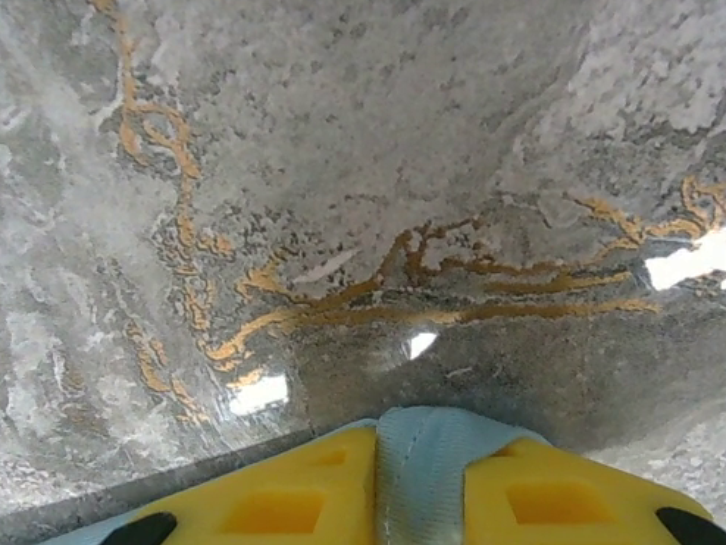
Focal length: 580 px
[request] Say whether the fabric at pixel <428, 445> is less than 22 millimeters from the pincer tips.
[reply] Yep
